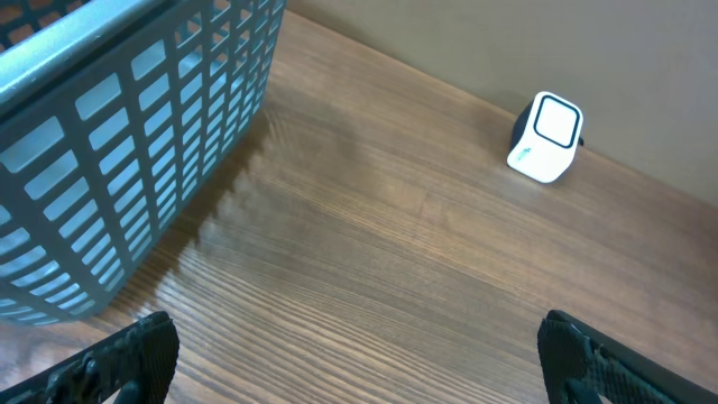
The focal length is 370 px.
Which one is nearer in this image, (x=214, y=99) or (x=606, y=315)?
(x=214, y=99)

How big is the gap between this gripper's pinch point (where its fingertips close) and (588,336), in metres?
0.053

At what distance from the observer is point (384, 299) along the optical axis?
1.361ft

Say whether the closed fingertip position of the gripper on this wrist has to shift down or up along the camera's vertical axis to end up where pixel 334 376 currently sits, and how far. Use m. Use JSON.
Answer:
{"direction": "down", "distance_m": 0.137}

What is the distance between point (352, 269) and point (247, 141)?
0.220 metres

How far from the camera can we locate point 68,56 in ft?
0.453

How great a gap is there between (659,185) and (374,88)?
594 millimetres

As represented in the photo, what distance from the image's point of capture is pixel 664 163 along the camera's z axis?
68.8 centimetres

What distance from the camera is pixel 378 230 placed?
464 millimetres

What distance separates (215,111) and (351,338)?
0.258 m

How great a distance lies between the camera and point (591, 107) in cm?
64.8

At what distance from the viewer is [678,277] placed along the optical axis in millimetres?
578

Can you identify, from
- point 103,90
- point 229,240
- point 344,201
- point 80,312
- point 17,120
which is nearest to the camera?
point 17,120

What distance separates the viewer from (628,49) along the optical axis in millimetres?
564

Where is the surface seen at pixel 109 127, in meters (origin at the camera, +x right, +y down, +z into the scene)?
(-0.135, -0.040, 0.194)

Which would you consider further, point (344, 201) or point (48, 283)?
point (344, 201)

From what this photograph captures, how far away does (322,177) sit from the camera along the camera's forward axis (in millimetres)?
484

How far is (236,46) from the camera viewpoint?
292 millimetres

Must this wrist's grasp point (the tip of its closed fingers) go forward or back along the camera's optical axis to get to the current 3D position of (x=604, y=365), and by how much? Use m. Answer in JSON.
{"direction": "back", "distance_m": 0.024}

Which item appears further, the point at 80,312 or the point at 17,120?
the point at 80,312

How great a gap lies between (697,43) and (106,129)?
2.435 feet

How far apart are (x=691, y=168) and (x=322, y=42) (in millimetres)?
729

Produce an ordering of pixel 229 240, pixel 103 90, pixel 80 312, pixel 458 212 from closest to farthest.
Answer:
1. pixel 103 90
2. pixel 80 312
3. pixel 229 240
4. pixel 458 212

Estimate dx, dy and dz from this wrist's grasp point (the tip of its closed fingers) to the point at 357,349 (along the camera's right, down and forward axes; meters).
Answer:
(-0.002, 0.118, 0.281)

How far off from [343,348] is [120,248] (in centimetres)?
22.4

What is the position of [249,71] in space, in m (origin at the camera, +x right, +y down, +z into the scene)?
(-0.108, -0.128, 0.355)

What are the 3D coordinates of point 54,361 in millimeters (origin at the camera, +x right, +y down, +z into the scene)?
(-256, 133, 301)
